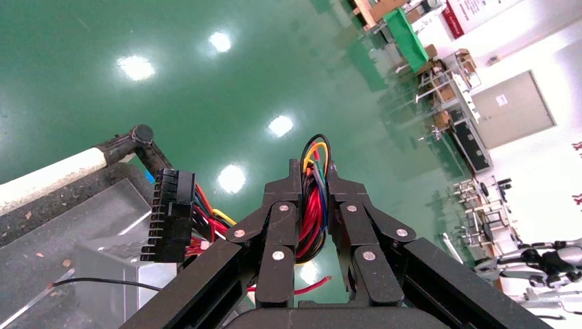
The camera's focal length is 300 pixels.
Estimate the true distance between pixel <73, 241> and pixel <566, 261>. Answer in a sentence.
From pixel <73, 241> to pixel <566, 261> it is 456.1 centimetres.

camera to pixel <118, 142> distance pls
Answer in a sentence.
The image puts pixel <118, 142> at a depth of 40.3 centimetres.

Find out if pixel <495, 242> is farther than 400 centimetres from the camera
Yes

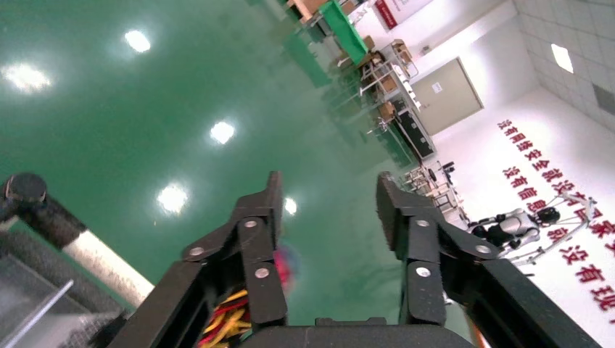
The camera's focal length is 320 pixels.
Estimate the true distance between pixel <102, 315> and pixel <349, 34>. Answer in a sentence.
From pixel <102, 315> to pixel <349, 34> it is 571.1 centimetres.

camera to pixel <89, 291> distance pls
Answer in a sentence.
The image puts pixel <89, 291> at a depth of 36.2 centimetres.

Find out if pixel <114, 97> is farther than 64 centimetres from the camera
Yes

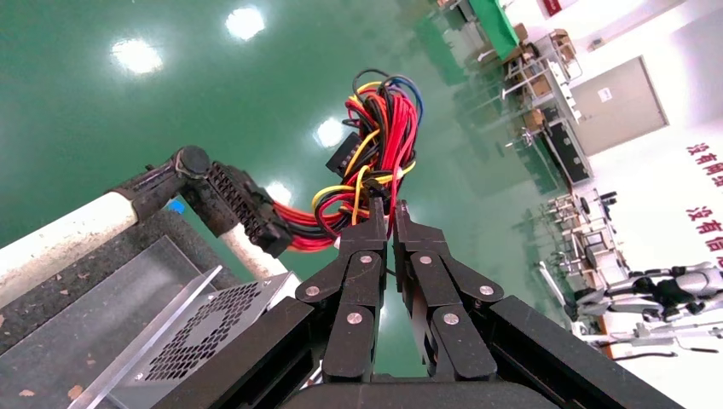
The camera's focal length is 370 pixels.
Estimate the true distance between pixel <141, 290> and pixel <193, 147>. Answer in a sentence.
From pixel <141, 290> to pixel <193, 147> it is 13.1 centimetres.

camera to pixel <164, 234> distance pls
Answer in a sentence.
The image puts pixel <164, 234> at a depth of 34.7 centimetres.

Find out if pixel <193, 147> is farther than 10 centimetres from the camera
Yes

